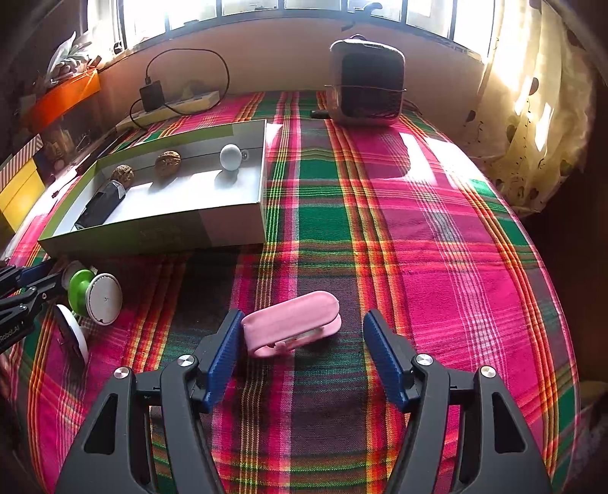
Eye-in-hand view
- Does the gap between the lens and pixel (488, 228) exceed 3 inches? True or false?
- True
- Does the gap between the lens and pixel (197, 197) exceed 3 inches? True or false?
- True
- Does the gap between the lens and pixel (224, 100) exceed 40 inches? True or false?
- False
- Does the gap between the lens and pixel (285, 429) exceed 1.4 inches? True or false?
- True
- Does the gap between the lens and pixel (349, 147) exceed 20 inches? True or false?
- False
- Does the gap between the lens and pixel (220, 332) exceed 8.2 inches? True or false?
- False
